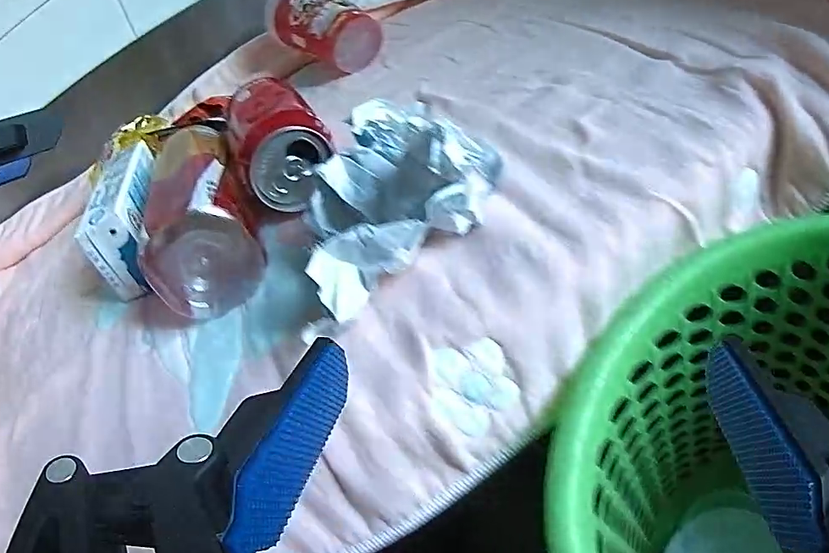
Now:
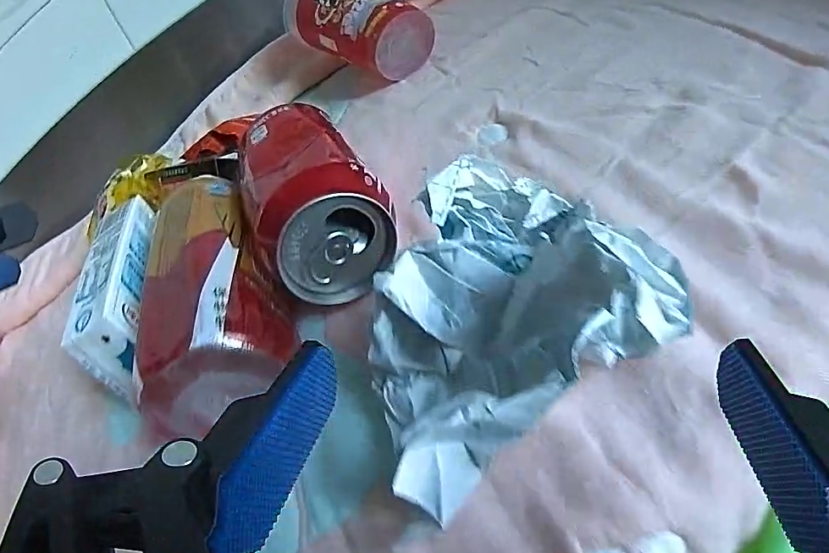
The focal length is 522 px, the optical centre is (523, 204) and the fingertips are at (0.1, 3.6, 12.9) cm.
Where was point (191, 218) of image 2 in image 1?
[190, 144]
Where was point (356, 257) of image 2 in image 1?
[305, 176]
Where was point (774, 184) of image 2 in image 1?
[603, 133]
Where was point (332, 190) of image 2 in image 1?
[292, 125]
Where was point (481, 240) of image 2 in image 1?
[384, 148]
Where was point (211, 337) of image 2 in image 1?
[203, 204]
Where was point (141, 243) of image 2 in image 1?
[143, 172]
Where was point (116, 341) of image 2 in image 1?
[121, 234]
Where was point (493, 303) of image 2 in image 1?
[386, 184]
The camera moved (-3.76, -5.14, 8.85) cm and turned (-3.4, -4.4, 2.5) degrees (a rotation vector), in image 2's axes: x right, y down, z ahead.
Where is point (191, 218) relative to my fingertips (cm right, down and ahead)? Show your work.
In image 1: (190, 144)
Lens distortion: too large to triangulate
Estimated depth ~ 20.6 cm
Right of the camera ~ -15.3 cm
Down from the camera ~ 0.6 cm
Offset = (right, down, depth) - fingertips = (-15.3, 0.6, 20.6) - (0.1, 3.6, 12.9) = (-15.4, -3.0, 7.7) cm
If I closed now, would that point be between the fingertips? no
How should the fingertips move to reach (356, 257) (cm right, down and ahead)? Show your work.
In image 1: (305, 176)
Lens distortion: small
With the camera's turn undone = (305, 176) rotated by (3.4, 4.4, -2.5) degrees = (348, 155)
Shift in y = 155 - 257 = -102 px
Pixels from centre = 155 - 204 = -49 px
Depth = (focal length * move down - pixels from centre * move ahead) / shift = (522 * (-5.14) - (-49) * 8.85) / (-102) = (-2683.08 - (-433.65)) / (-102) = -2249.43 / (-102) = 22.1 cm
Right of the camera ~ -7.3 cm
Down from the camera ~ 2.3 cm
Offset = (right, down, depth) - fingertips = (-7.3, 2.3, 22.1) - (0.1, 3.6, 12.9) = (-7.4, -1.3, 9.2) cm
If I closed now, would that point be between the fingertips? no
